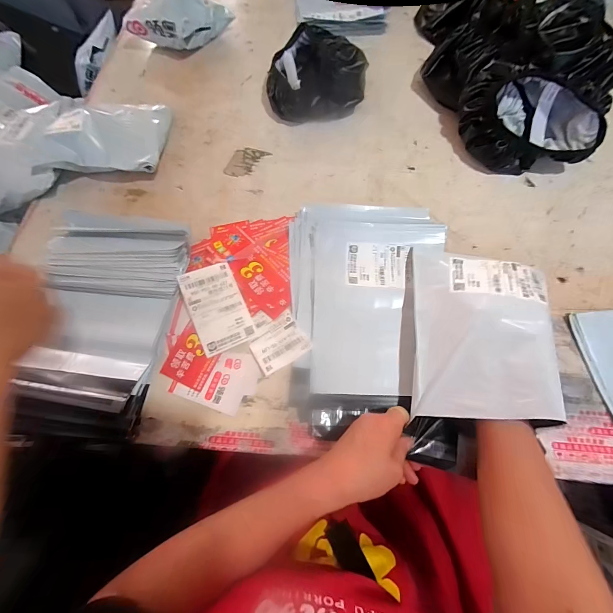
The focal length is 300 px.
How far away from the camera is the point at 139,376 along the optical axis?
37.5cm

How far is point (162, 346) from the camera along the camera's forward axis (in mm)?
415

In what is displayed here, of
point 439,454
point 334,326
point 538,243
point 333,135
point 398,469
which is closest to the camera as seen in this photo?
point 398,469

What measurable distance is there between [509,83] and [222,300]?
59.9 cm

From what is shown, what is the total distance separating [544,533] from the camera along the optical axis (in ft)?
0.871

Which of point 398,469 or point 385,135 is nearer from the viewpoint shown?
point 398,469

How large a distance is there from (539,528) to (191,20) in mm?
957

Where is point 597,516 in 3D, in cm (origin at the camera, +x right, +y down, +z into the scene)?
(77.1, 55.8, 78.7)

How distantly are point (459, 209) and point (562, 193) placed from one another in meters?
0.181

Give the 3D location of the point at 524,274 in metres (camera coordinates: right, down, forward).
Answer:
(0.290, -0.042, 0.394)

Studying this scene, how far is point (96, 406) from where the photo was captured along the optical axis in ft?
1.080

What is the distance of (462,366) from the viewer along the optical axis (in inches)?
13.25

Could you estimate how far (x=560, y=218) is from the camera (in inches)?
19.08

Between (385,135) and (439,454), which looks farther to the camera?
(385,135)

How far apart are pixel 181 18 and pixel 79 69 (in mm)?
373

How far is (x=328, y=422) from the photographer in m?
0.375

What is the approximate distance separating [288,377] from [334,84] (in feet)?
1.666

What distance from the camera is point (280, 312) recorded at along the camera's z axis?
0.435m

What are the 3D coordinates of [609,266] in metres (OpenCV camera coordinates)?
(0.460, -0.061, 0.450)

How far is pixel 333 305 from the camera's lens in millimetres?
435

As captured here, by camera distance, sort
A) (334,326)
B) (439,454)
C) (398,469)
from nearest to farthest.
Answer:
(398,469) < (439,454) < (334,326)

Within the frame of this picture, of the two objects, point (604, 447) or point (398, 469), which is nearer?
point (398, 469)

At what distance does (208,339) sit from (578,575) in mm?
434
